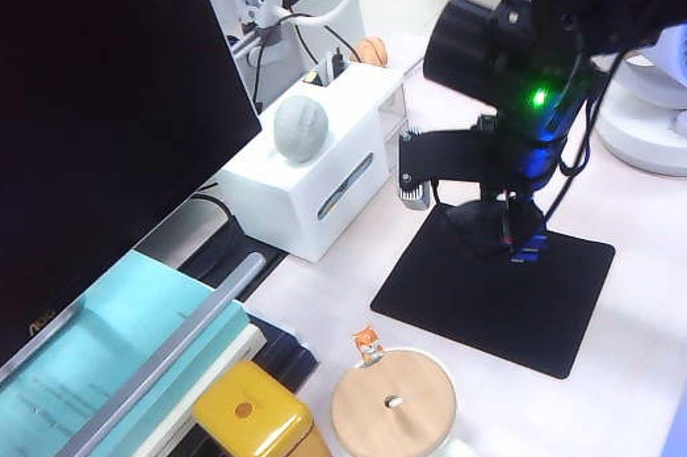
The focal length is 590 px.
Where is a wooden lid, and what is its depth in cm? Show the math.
Pixel: (392, 410)
Opposite edges: (339, 438), (449, 381)
Span in pixels = sqrt((449 - 339)^2 + (438 - 381)^2) = 124 px
Real span ≈ 10.1 cm
Distance from the camera = focal length * real span / span in pixels = 590 * 10.1 / 124 = 48.1 cm
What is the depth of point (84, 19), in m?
0.415
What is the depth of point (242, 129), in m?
0.576
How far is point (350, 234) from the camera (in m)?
0.741
